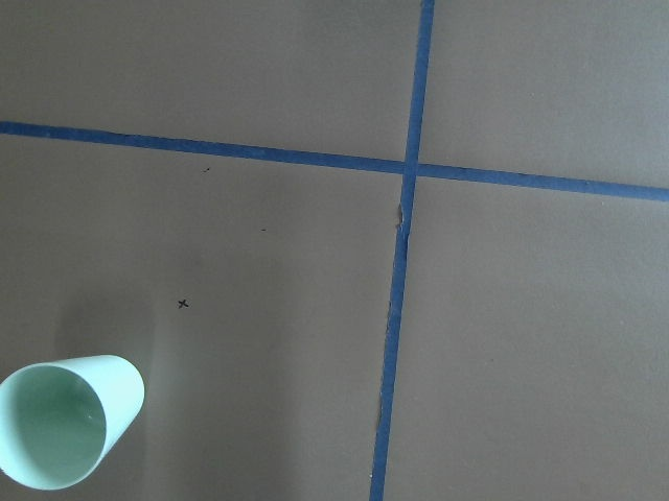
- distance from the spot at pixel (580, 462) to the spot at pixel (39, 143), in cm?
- approximately 49.1 centimetres
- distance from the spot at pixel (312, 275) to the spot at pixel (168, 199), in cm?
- approximately 12.7 centimetres
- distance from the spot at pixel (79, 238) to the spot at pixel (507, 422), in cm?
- approximately 36.2 centimetres
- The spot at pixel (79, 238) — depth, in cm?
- approximately 37.7 centimetres
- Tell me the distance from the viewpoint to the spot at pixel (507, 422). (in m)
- approximately 0.373 metres
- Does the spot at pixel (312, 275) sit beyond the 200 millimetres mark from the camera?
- yes
